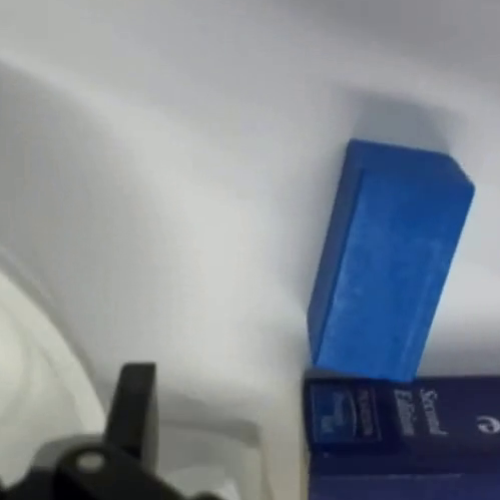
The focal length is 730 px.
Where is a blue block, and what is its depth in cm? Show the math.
Location: (406, 191)
Edges: (360, 375), (415, 149)
Size in pixels = sqrt((415 - 360)^2 + (375 - 149)^2) = 233 px
Physical size: about 6.5 cm
Distance from the camera = focal length * physical size / size in pixels = 730 * 6.5 / 233 = 20.4 cm
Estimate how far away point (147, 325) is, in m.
0.247
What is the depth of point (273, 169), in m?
0.223
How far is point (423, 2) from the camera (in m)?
0.200
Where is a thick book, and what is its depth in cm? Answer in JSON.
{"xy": [433, 474], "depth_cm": 19.9}
